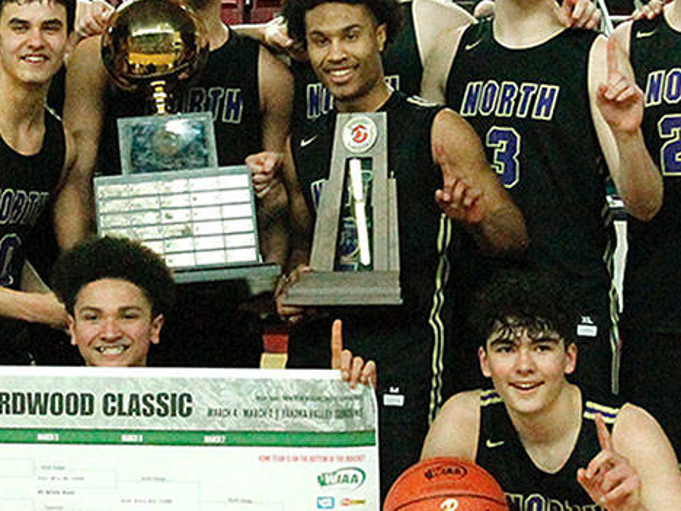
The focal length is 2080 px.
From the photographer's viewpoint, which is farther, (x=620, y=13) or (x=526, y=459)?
(x=620, y=13)

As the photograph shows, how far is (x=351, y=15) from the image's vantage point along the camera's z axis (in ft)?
16.5

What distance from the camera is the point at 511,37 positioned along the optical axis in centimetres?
532

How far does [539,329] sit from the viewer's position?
4707 millimetres

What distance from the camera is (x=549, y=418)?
15.8 feet

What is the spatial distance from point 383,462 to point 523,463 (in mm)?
408

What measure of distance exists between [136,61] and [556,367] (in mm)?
1261

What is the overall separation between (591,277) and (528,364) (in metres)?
0.59

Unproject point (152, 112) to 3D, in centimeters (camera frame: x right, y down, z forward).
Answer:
(-47, -36, 522)

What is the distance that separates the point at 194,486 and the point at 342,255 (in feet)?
2.23

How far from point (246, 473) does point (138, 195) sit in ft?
2.36

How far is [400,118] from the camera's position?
200 inches

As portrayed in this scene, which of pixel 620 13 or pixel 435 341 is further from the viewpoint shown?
pixel 620 13

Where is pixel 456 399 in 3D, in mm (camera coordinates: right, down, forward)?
(271, 339, 4957)

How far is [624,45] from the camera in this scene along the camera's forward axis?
5183mm

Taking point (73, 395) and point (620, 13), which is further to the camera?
point (620, 13)

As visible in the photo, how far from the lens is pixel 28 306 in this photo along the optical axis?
16.2ft

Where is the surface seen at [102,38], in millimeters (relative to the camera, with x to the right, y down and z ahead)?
(-600, -548, 5224)

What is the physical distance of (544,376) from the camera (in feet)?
15.5

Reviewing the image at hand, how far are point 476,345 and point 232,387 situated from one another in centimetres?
83

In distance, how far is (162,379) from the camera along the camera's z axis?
4673mm
